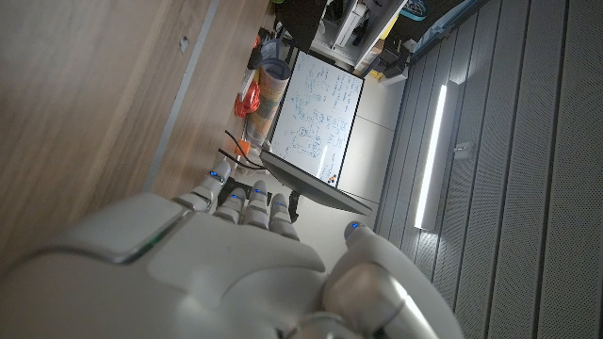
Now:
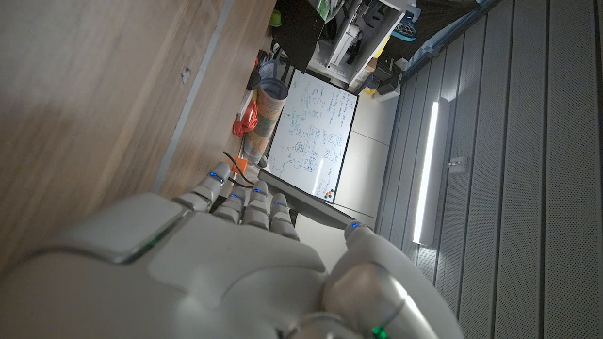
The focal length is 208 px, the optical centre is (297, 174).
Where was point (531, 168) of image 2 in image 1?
[539, 153]
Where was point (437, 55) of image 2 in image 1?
[448, 35]
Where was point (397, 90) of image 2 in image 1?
[404, 73]
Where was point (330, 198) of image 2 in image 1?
[333, 183]
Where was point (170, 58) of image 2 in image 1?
[167, 25]
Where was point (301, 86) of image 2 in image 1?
[306, 69]
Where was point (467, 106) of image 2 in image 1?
[477, 90]
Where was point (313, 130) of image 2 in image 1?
[316, 114]
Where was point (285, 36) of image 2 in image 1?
[289, 15]
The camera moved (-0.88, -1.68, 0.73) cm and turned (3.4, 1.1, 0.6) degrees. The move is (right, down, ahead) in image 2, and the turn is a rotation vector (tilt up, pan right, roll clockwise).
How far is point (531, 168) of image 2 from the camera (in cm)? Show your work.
In image 1: (539, 153)
Lens distortion: small
With the camera's turn undone = (539, 153) rotated by (-3.4, -1.1, -0.6) degrees = (529, 163)
Parallax in y = 163 - 168 = -5 px, too small to triangulate
Depth by eye: about 117.3 cm
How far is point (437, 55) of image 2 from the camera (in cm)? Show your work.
In image 1: (448, 35)
Lens distortion: small, but non-square pixels can throw off triangulation
Depth by eye: about 223.8 cm
